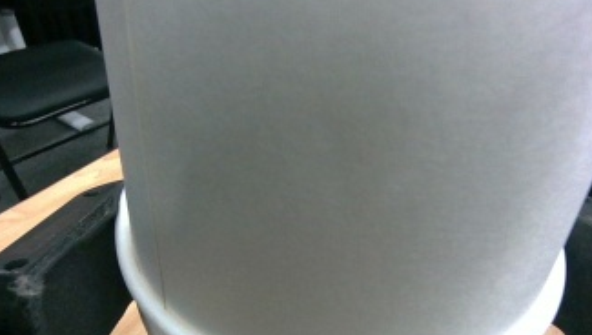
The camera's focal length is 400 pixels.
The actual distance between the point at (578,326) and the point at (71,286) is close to 4 in.
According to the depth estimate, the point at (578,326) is 3 in from the camera.
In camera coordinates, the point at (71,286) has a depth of 3 in.
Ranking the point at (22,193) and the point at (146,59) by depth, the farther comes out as the point at (22,193).
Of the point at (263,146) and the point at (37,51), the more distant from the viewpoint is the point at (37,51).
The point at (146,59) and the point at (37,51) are 54 in apart.
